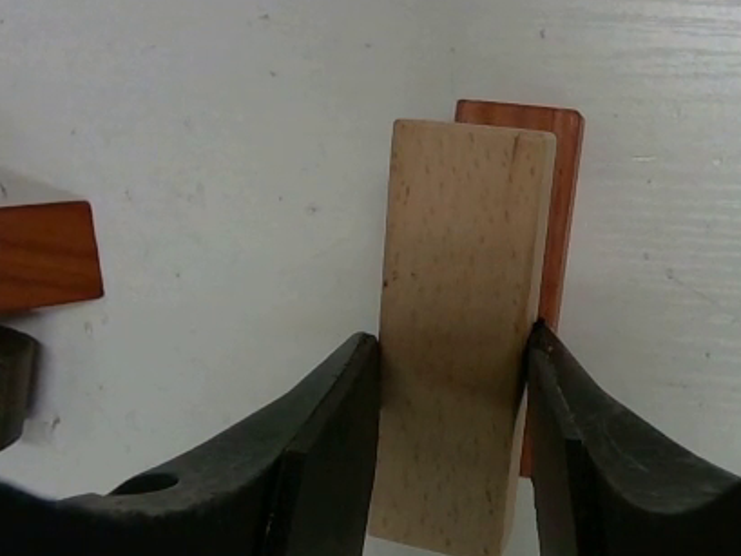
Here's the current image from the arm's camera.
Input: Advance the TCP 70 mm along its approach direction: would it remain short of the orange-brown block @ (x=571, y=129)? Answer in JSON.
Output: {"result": false}
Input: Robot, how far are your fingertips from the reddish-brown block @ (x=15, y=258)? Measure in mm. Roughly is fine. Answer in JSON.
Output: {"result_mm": 138}
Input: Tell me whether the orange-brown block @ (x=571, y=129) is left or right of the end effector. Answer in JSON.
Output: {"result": "right"}
